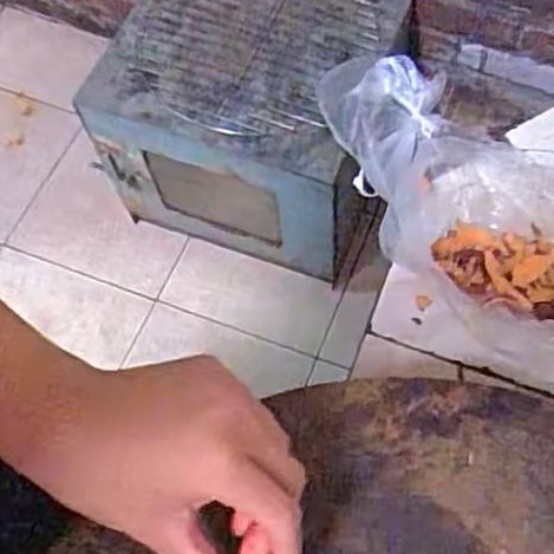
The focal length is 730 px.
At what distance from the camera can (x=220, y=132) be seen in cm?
101.9

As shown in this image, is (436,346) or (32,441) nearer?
(32,441)

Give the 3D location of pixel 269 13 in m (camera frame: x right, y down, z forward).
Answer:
(-0.011, -0.409, 1.120)

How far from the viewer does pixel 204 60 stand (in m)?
1.080

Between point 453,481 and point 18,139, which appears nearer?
point 453,481

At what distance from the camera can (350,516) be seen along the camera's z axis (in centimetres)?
35.3

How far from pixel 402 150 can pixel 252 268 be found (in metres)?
0.929

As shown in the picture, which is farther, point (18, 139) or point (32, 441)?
point (18, 139)

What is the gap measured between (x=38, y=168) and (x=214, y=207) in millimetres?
522

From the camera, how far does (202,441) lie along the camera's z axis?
0.284 m

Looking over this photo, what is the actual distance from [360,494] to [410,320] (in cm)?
12.6

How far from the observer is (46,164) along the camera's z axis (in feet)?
5.079

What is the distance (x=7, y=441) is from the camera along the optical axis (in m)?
0.311

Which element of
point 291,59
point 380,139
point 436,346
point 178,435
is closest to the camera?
point 178,435

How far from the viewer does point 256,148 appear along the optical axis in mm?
1020

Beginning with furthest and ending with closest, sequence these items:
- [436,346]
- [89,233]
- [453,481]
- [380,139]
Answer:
[89,233] → [380,139] → [436,346] → [453,481]

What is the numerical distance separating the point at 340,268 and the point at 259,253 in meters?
0.149

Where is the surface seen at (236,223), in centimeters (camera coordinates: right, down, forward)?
(-6.4, -9.0, 123.3)

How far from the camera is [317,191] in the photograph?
104.1 cm

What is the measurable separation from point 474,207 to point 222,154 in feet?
2.051

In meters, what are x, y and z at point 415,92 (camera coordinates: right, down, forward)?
(0.097, -0.130, 0.499)

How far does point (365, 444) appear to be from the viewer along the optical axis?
363mm

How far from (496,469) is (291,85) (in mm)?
794
